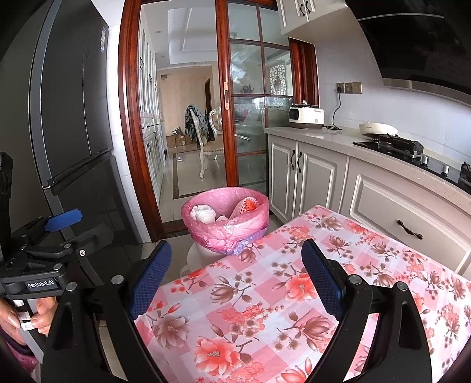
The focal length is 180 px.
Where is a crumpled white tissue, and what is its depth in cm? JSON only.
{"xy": [203, 213], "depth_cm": 50.6}
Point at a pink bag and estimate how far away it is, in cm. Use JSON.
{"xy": [205, 232], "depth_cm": 42.8}
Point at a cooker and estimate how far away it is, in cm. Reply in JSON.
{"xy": [306, 116], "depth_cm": 115.8}
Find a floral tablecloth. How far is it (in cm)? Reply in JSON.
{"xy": [265, 309], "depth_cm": 28.9}
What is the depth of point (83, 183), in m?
0.59
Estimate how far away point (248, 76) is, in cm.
125.5
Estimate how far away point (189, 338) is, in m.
0.24
